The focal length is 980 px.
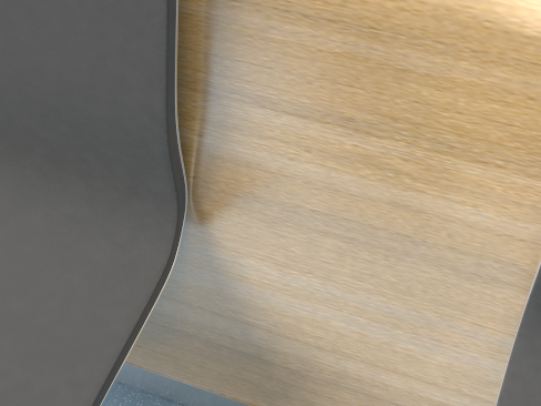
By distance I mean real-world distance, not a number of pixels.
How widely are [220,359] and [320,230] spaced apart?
0.35 metres

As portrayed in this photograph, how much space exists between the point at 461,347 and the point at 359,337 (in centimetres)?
15

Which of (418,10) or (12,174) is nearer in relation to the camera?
(418,10)

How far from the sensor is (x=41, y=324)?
1.31 m

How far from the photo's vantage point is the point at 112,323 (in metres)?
1.31

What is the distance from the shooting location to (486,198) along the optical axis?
1.20 m

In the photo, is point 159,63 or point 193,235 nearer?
point 159,63

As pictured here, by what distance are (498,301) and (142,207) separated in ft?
1.62

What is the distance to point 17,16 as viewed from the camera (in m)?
1.20

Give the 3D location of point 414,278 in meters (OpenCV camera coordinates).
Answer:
(0.19, 0.10, 1.31)

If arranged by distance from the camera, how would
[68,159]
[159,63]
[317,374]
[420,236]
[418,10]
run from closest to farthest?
1. [418,10]
2. [159,63]
3. [420,236]
4. [68,159]
5. [317,374]

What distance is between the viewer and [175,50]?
46.5 inches

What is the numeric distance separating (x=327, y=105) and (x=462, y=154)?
17 centimetres

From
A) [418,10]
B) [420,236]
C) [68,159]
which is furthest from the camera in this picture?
[68,159]

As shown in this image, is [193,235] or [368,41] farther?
[193,235]

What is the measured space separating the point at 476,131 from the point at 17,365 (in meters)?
0.65

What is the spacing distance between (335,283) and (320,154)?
0.21 m

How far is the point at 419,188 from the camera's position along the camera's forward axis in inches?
48.3

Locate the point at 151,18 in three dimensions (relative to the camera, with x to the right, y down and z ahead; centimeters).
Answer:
(-14, -21, 114)

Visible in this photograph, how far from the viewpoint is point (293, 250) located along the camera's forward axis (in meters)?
1.36

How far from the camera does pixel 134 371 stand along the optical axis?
1.64m

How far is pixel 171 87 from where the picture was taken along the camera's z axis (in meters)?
1.20

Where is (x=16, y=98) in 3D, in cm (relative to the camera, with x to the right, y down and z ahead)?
(-33, -14, 129)
